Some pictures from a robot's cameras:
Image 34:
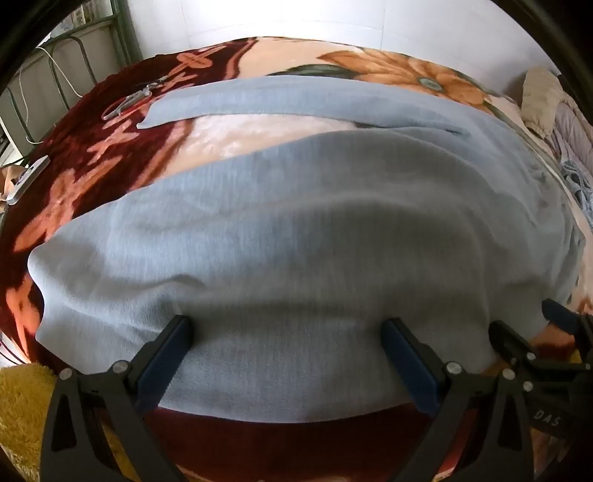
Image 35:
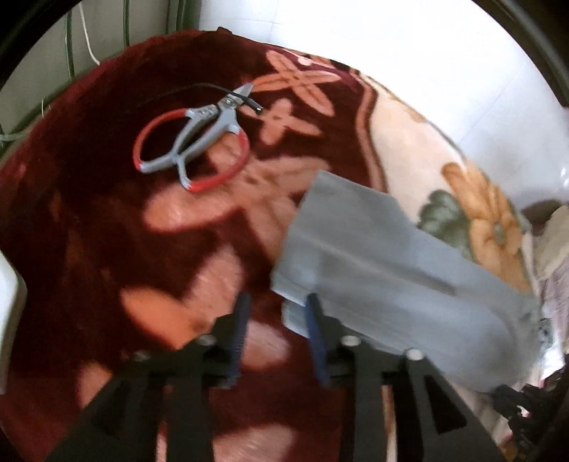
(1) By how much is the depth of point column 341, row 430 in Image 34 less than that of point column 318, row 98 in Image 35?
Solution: 19.2 centimetres
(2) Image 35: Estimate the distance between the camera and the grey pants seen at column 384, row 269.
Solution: About 16.1 centimetres
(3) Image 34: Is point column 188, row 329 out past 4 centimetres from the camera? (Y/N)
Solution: Y
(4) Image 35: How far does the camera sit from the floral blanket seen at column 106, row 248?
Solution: About 11.5 centimetres
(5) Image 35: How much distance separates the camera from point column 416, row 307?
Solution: About 15.2 centimetres
